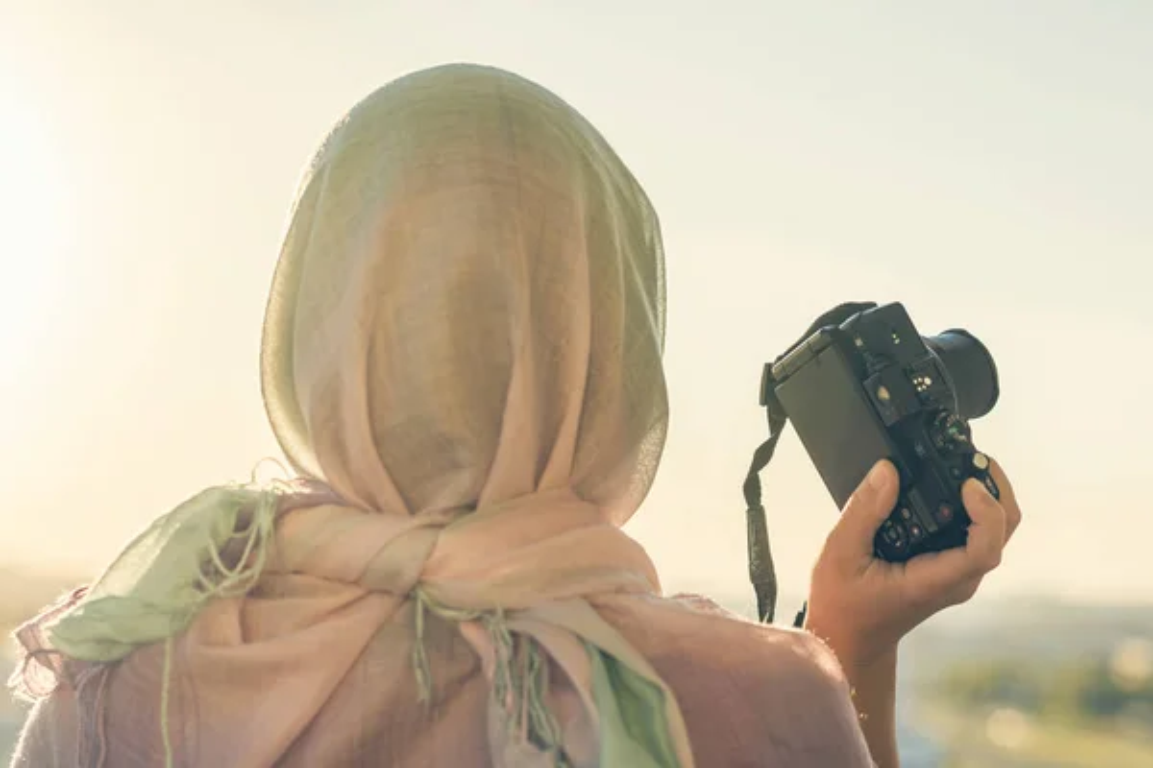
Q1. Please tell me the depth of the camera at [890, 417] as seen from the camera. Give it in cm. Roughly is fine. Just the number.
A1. 91

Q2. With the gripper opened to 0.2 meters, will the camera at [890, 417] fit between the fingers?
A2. yep

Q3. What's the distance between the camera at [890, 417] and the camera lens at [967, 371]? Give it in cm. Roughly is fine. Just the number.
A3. 7

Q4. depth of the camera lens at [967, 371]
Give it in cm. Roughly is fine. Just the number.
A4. 96

